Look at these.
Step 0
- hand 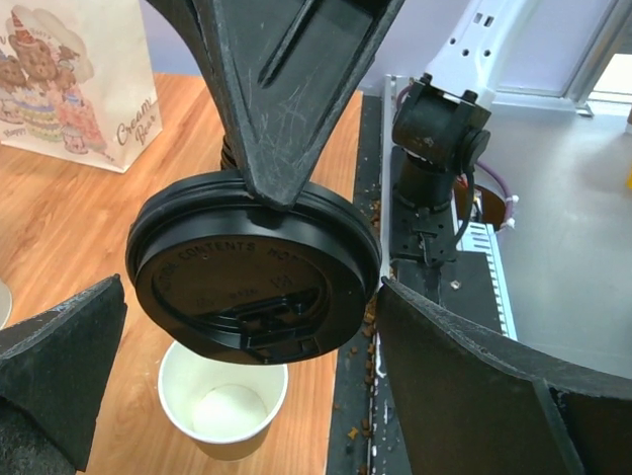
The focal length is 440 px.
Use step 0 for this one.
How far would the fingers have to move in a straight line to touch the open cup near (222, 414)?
About 249 millimetres.

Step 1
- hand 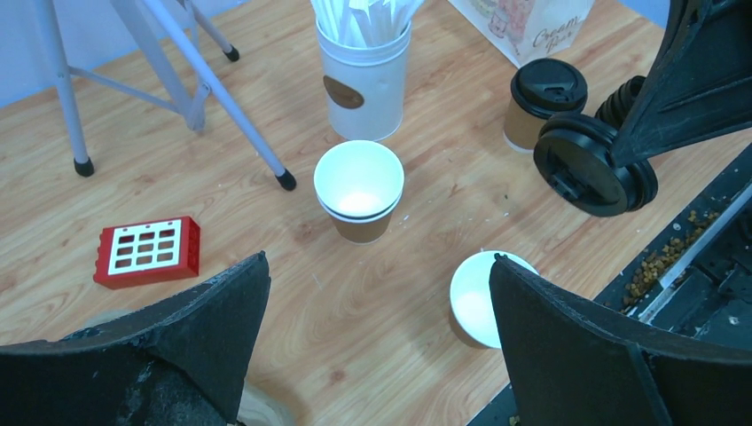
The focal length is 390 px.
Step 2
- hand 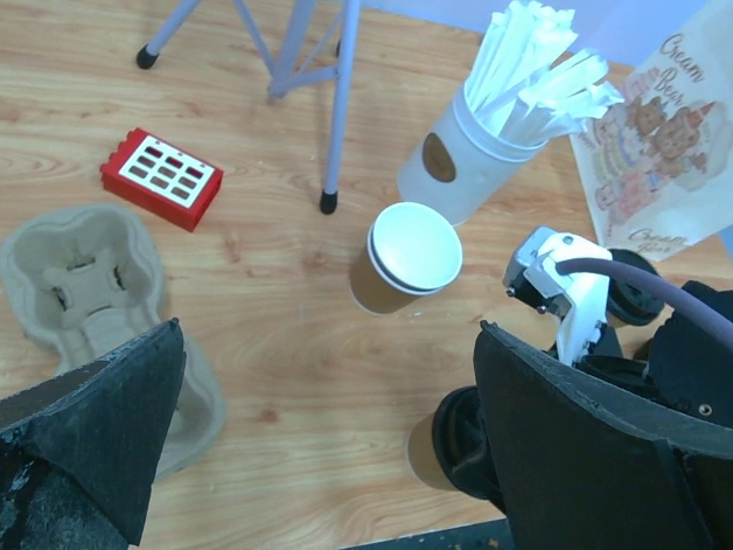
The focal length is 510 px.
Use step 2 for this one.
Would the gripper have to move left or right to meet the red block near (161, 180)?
Left.

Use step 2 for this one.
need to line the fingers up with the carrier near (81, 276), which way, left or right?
Left.

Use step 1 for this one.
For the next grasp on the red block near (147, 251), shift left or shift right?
Left.

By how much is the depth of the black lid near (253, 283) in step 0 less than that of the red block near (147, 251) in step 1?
278 millimetres.

